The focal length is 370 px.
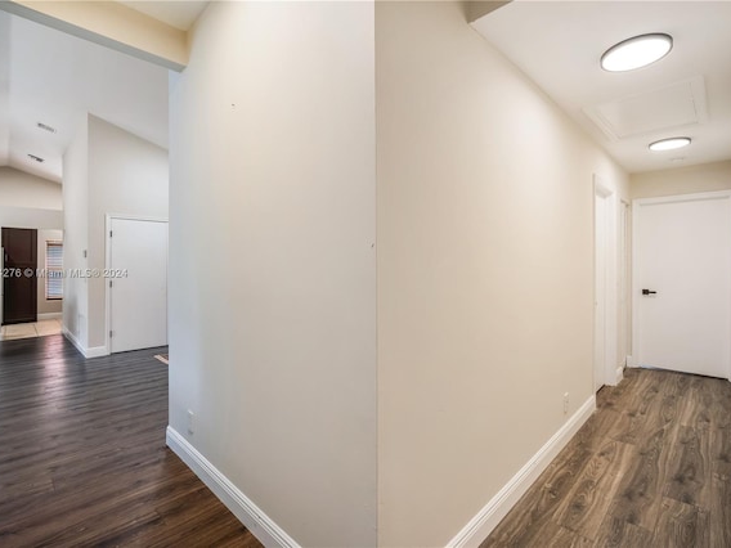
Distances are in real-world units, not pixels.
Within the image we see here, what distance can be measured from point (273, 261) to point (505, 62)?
1.61m

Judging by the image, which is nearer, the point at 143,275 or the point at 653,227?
the point at 653,227

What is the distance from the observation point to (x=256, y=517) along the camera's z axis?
1.76m

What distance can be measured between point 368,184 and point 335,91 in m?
0.40

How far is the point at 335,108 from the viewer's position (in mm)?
1331

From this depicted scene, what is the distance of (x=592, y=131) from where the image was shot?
118 inches

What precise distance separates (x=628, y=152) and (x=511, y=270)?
2.71m

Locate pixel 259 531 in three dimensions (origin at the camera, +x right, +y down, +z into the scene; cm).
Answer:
(-50, 121, 174)

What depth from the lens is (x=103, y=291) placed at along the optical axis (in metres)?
5.40

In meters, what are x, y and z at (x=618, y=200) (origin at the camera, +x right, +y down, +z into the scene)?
(2.78, -0.82, 3.95)

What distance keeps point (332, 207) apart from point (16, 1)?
72.2 inches

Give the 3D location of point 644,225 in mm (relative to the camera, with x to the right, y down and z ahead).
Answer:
(3395, -590, 4367)

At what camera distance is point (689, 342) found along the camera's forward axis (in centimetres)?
412

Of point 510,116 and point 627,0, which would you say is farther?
point 510,116

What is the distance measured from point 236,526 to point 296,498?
565mm

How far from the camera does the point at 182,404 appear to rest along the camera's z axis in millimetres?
2472

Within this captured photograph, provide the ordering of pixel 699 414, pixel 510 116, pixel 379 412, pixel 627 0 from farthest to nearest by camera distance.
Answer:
pixel 699 414
pixel 510 116
pixel 627 0
pixel 379 412

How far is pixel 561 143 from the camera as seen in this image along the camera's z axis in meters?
2.58

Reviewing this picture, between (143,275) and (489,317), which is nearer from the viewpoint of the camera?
(489,317)

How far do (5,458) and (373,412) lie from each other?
291 centimetres

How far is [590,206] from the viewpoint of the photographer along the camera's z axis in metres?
3.06

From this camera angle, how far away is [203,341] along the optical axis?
7.23 feet

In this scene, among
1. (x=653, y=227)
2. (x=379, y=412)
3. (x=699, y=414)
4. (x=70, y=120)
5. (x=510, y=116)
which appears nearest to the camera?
(x=379, y=412)
